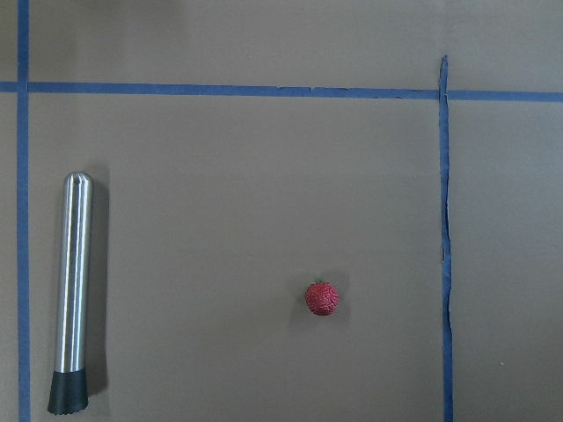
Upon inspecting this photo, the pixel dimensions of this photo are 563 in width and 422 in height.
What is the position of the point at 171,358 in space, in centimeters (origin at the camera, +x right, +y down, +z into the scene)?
(-10.2, 13.4, 37.9)

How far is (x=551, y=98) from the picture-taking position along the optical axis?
421 millimetres

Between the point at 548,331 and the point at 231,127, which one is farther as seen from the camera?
the point at 548,331

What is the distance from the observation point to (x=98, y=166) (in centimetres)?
37.5

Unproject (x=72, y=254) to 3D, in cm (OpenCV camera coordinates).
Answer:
(-18.1, 3.6, 35.3)

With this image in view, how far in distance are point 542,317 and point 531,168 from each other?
15.3cm

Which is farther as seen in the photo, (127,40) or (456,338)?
(456,338)

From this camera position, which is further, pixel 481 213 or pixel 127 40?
pixel 481 213

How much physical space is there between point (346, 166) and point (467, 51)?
173 mm

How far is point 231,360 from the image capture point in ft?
1.263

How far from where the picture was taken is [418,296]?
1.326ft

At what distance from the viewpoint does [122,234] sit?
37.7 cm

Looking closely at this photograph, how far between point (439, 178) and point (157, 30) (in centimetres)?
30.6

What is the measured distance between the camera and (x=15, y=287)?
36.6cm

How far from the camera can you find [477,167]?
0.412 metres

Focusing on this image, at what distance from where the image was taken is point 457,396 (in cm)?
40.7

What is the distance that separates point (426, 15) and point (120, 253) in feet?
1.238

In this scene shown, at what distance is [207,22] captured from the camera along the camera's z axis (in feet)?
1.269

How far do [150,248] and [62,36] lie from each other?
211 millimetres

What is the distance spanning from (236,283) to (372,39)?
27.3 cm

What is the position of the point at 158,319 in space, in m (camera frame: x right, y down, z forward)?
(-0.114, 0.098, 0.379)
